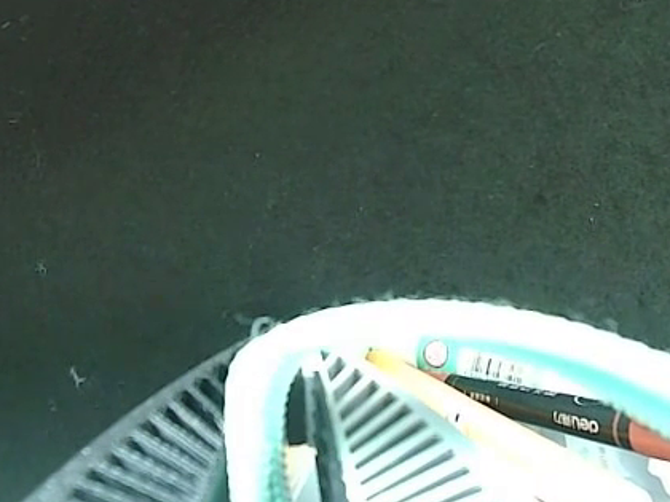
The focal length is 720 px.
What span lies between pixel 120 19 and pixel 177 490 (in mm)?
233

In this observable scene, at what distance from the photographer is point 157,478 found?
0.098 meters

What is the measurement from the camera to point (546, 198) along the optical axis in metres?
0.252

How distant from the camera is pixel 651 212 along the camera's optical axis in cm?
24.6

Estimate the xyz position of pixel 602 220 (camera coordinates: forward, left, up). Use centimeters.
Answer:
(24.9, -9.3, 1.1)

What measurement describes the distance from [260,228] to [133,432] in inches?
6.60

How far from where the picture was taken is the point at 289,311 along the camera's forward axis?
0.265 metres

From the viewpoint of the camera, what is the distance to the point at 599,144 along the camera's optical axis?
0.823 ft

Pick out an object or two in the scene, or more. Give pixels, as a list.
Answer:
- black pen (562,419)

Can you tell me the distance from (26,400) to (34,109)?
4.47 inches

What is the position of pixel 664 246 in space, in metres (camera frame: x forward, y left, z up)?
(0.245, -0.113, 0.002)

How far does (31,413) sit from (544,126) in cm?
21.9

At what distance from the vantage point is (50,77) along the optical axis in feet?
0.945

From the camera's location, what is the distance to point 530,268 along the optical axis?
25.2 cm

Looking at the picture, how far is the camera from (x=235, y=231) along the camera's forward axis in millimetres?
271
